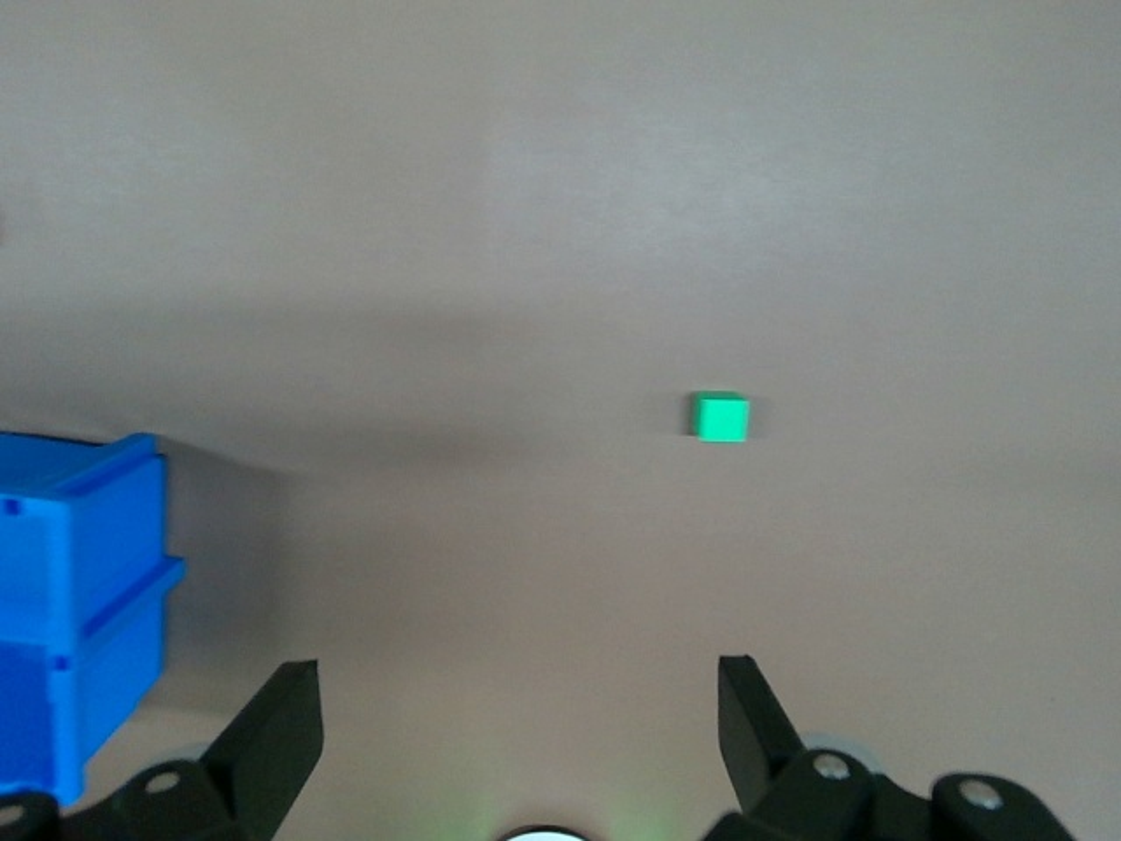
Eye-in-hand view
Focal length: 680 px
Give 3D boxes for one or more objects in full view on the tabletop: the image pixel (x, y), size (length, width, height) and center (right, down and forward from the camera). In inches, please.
green cube: [719, 416], [1.6, 1.4, 1.1], [5.2, -0.2, 22.2] in

